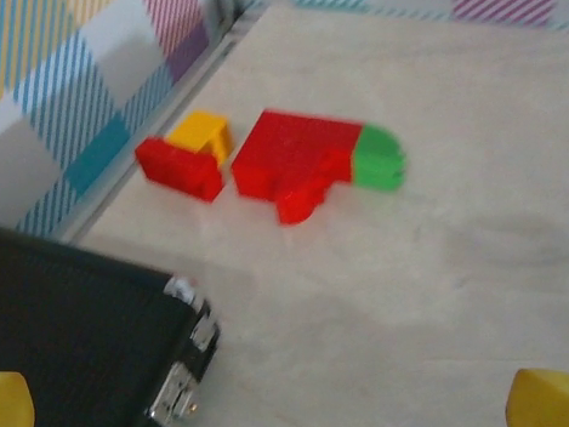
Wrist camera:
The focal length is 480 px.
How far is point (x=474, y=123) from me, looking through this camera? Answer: About 369 millimeters.
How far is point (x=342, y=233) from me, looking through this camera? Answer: About 318 millimeters.
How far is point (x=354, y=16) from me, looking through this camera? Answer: About 489 millimeters.
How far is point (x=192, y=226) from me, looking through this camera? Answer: About 338 millimeters.
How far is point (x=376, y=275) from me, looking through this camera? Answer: About 294 millimeters.
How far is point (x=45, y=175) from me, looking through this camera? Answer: About 397 millimeters.
